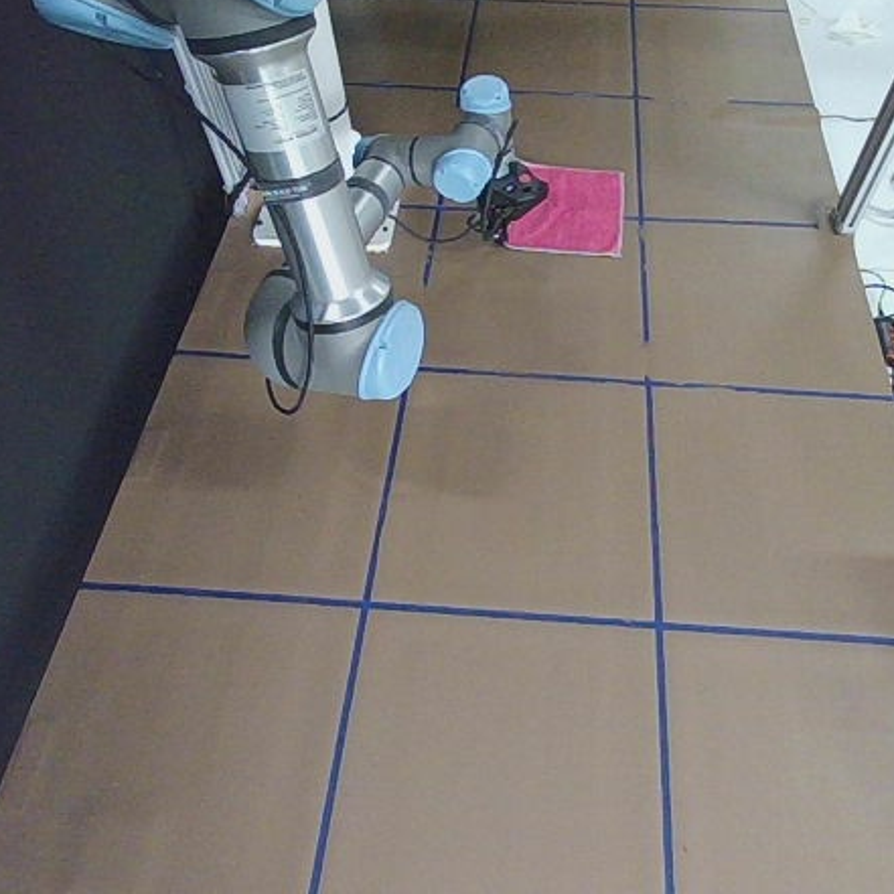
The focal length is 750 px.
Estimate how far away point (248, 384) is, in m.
1.230
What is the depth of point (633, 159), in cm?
156.5
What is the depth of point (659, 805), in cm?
88.4
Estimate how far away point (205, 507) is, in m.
1.103
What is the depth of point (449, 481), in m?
1.128
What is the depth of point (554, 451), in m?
1.160
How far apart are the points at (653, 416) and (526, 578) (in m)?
0.340
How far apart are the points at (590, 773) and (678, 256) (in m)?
0.902
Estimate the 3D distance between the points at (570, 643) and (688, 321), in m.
0.605
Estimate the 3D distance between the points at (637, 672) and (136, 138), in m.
1.147
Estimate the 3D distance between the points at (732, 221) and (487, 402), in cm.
63.4
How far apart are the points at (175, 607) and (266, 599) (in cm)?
12.2
